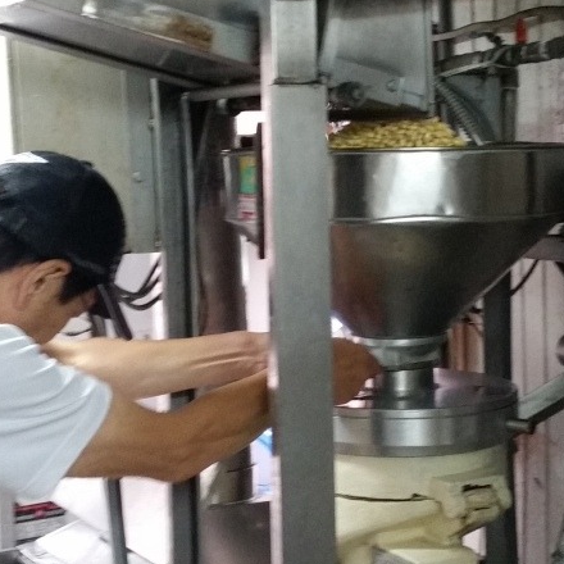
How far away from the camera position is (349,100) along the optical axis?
1.41 meters

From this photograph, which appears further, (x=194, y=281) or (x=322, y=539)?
(x=194, y=281)

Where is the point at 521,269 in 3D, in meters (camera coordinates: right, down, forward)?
(0.49, -0.03, 2.10)

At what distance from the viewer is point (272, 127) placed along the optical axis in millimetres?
1198

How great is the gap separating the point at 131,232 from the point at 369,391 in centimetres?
50

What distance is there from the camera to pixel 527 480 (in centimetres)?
215

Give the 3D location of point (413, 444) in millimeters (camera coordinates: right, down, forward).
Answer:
(182, 224, 1416)

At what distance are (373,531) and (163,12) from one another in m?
0.76

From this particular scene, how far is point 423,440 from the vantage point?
1.41 meters

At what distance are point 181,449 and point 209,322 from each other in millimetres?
612

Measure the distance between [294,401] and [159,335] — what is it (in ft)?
3.32

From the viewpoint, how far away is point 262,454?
9.99 feet

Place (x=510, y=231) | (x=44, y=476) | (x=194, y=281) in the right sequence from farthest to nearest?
(x=194, y=281) > (x=510, y=231) > (x=44, y=476)

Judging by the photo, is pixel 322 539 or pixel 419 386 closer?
pixel 322 539

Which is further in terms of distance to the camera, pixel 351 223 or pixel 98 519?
pixel 98 519

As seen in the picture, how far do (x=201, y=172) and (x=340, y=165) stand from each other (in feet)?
1.52

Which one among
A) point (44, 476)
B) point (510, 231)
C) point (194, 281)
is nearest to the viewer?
point (44, 476)

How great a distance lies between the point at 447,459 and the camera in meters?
1.43

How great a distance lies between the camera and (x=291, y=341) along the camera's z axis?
4.04ft

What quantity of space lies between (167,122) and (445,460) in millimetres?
721

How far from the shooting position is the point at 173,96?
1696 millimetres

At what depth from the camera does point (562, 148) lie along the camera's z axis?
56.5 inches

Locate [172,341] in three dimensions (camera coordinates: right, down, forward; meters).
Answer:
(-0.16, 0.09, 1.54)
